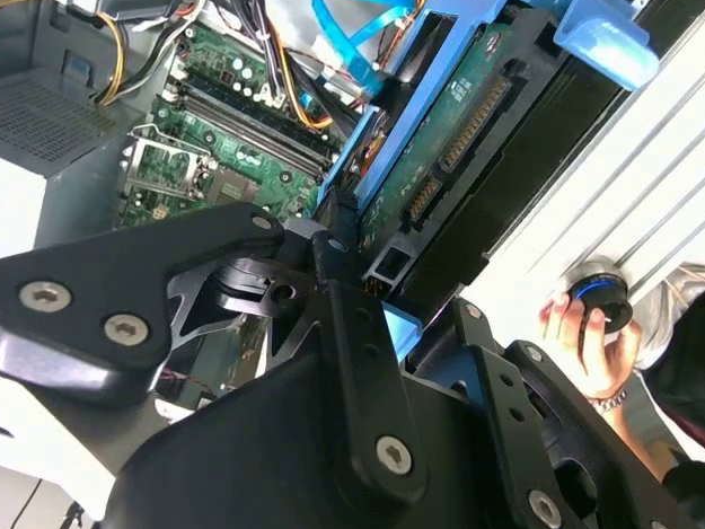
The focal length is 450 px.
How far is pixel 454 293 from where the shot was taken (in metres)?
0.122

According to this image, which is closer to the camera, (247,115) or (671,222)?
(247,115)

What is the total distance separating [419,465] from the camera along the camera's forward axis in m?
0.065

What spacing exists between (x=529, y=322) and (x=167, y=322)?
0.516 m

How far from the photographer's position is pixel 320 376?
7.9 cm

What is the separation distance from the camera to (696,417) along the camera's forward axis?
2.699ft

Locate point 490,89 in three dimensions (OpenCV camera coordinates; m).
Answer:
(0.031, -0.040, 0.101)

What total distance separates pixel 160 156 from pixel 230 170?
6.4cm

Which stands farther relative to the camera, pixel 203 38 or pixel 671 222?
pixel 671 222

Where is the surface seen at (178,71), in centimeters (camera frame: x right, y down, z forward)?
(-13.7, -15.3, 34.9)

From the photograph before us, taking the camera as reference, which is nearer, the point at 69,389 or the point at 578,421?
the point at 69,389

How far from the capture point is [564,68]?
0.306 ft

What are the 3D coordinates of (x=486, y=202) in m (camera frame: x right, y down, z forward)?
(0.032, -0.015, 0.108)

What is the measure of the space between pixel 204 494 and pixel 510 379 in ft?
0.218

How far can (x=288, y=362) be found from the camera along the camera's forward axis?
0.267 feet

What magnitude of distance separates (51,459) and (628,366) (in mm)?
547

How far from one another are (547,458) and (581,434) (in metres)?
0.027

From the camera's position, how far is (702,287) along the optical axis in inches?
29.58

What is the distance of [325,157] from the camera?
38.6cm

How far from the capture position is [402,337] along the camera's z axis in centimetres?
12.1

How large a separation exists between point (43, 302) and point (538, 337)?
52.0cm

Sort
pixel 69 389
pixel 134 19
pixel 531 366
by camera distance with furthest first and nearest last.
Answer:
pixel 134 19, pixel 531 366, pixel 69 389

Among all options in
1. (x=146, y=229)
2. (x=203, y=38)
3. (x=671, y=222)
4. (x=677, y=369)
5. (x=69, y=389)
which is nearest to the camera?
(x=69, y=389)
